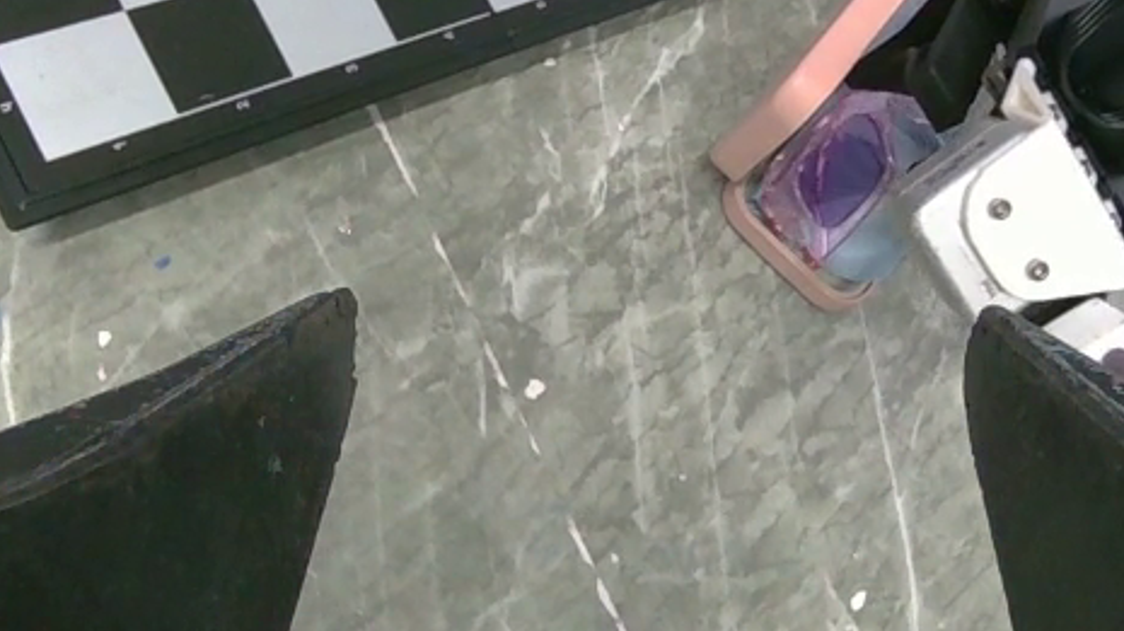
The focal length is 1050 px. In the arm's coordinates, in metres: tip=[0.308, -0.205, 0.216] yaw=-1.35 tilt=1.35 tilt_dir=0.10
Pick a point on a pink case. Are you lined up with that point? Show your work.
Pink case: at (777, 117)
Spot straight below the gripper: (373, 501)
Gap right in the image ≈ 0.102 m
Gap up in the image ≈ 0.125 m
Image right, in the arm's axes = (cos(yaw), sin(yaw)) = (cos(-1.35), sin(-1.35)) = (0.219, -0.976)
Image up, in the arm's axes = (-sin(yaw), cos(yaw)) = (0.976, 0.219)
Move = gap right × image right + gap up × image up = 0.102 × (0.219, -0.976) + 0.125 × (0.976, 0.219) = (0.144, -0.072) m
Target = tip + move = (0.308, -0.205) + (0.144, -0.072) = (0.452, -0.277) m
Distance to move = √(0.144² + (-0.072)²) = 0.161 m
Lined up (within 0.02 m)? 0.161 ≥ 0.02, so no
